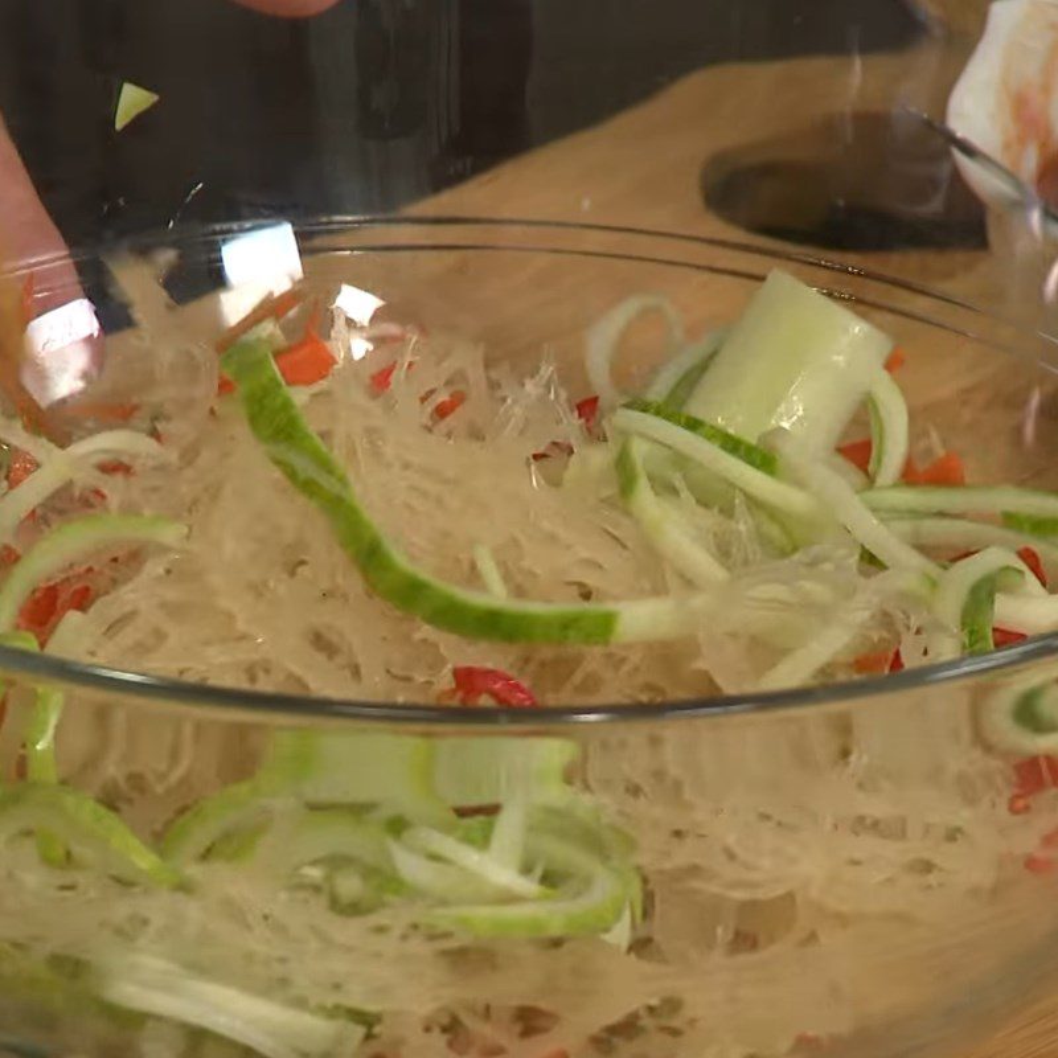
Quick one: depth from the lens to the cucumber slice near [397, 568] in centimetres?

~40.0 cm

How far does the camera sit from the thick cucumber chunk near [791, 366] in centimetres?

~47.8 cm

